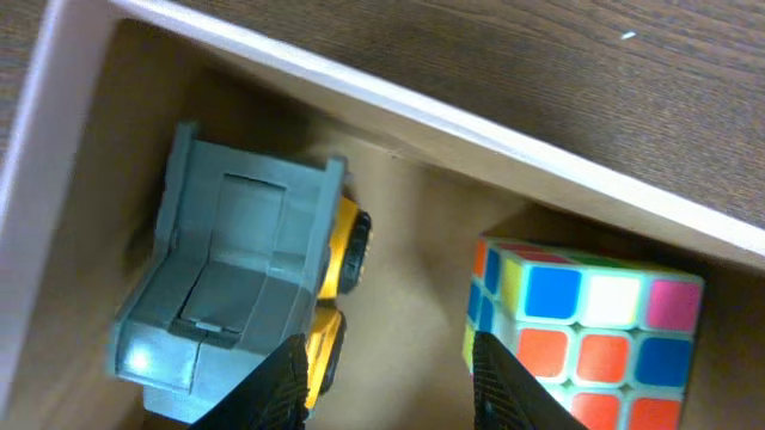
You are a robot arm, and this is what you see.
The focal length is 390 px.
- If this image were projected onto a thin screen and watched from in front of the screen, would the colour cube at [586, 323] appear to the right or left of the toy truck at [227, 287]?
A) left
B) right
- B)
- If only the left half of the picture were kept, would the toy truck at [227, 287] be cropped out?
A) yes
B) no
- B)
